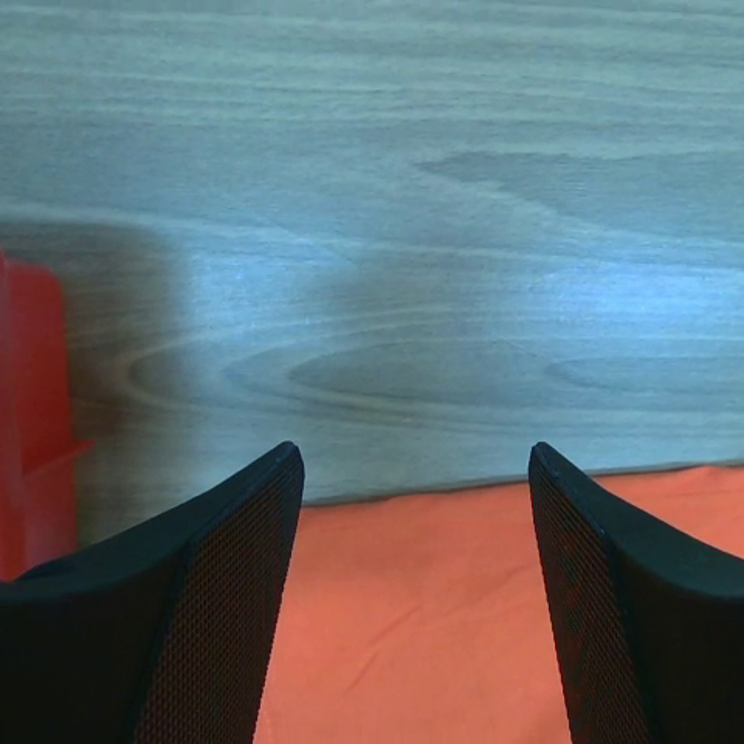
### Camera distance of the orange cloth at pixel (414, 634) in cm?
23.8cm.

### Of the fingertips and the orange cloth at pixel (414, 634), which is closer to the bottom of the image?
The orange cloth at pixel (414, 634).

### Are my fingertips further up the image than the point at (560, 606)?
Yes.

